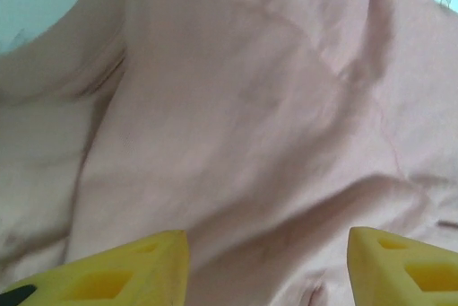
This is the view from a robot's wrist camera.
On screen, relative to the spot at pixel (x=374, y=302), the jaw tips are higher.
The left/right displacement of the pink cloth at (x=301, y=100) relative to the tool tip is 20 millimetres right.
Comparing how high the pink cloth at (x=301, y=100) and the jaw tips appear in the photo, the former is higher.
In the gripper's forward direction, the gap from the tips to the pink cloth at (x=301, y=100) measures 111 millimetres.
